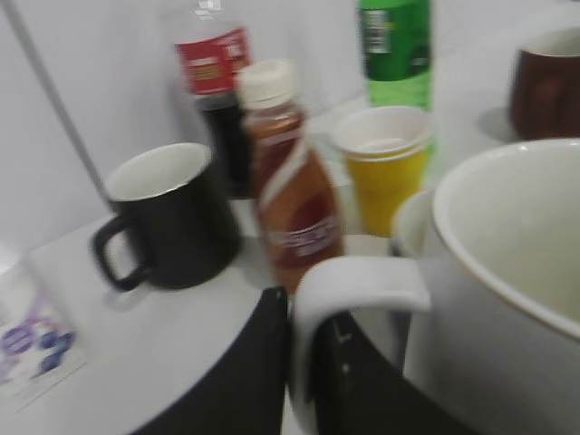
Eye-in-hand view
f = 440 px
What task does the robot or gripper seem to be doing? It seems to be reaching for or handling the white mug by its handle.
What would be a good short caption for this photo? Gripper at a white mug's handle, with mugs and bottles behind
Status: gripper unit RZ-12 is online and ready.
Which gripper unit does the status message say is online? The status message says gripper unit RZ-12 is online.
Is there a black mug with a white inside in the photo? Yes, a black mug with a white inside is on the left side.
Estimate depth: the red-brown mug at 546,82. 36.9 centimetres
Range to the point at 357,174? 32.4 centimetres
